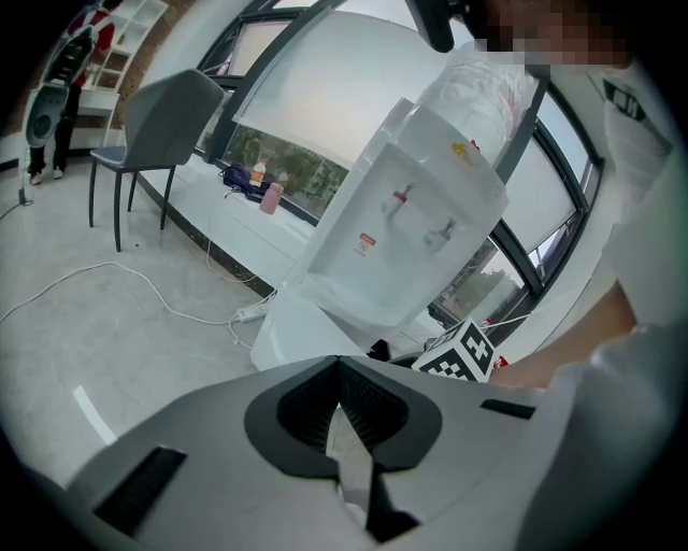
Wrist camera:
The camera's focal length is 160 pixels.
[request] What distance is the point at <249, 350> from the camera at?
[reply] approx. 0.553 m
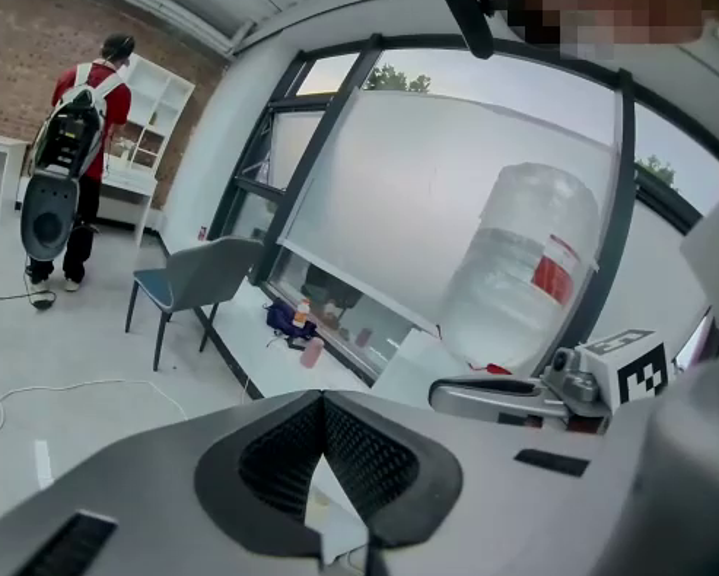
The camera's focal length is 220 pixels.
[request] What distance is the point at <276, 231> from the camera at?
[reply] approx. 1.471 m
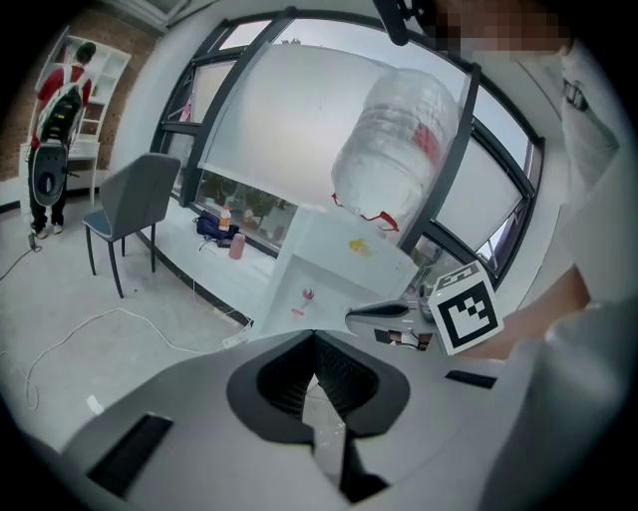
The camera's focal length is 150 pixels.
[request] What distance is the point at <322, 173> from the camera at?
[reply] approx. 0.899 m
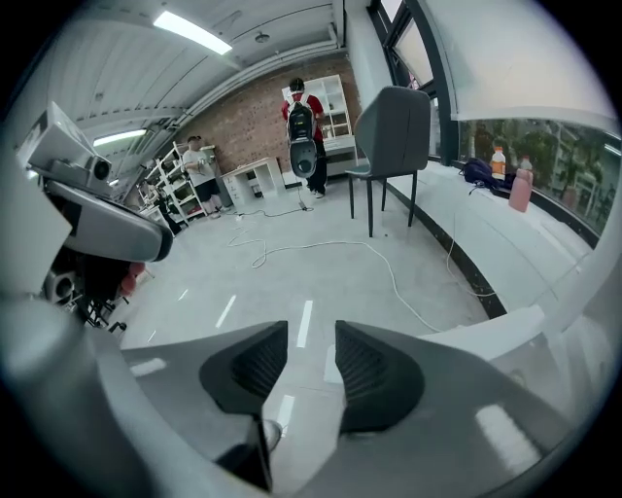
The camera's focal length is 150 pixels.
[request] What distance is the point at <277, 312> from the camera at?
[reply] approx. 0.644 m
